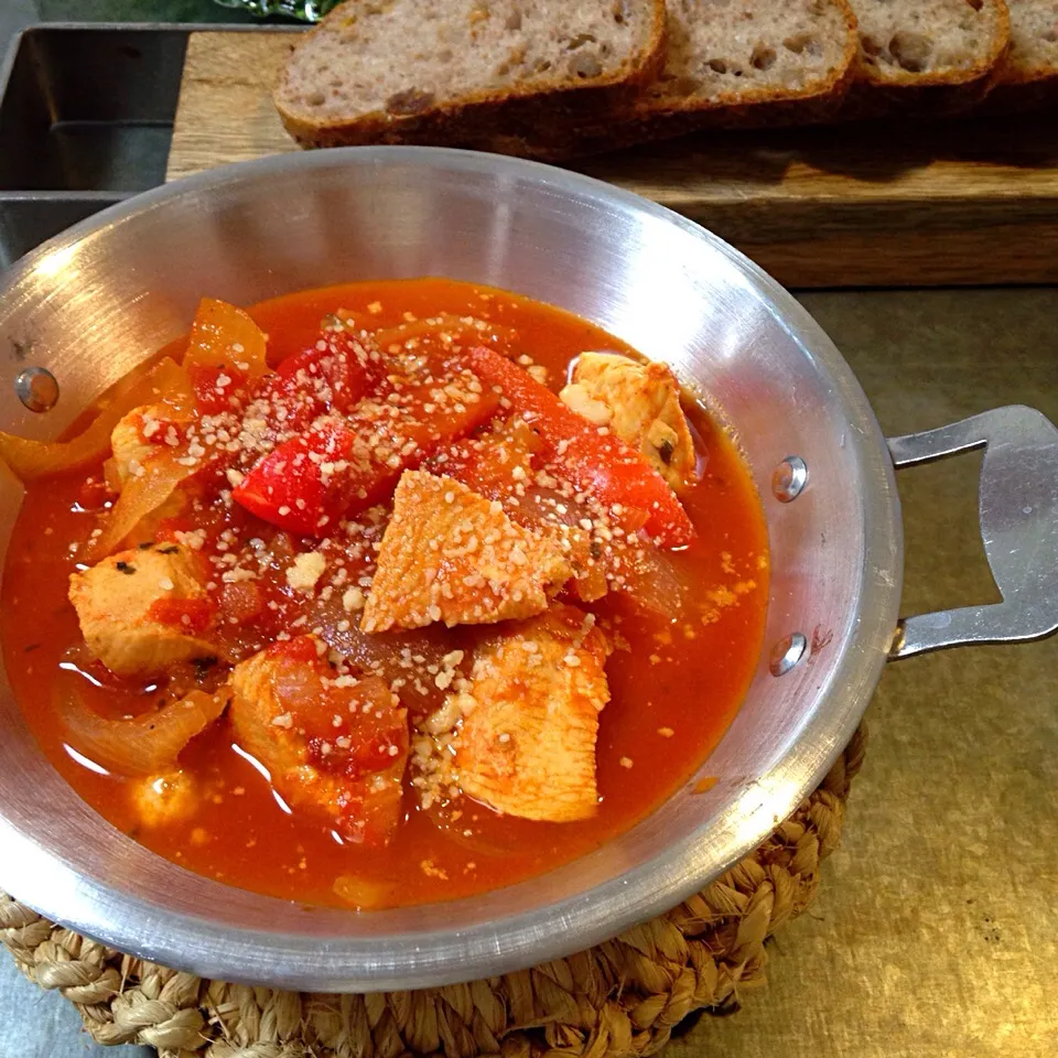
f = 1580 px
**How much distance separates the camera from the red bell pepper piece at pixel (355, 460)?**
303 millimeters

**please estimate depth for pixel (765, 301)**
323 millimeters

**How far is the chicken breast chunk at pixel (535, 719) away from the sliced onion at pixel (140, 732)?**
69 millimeters

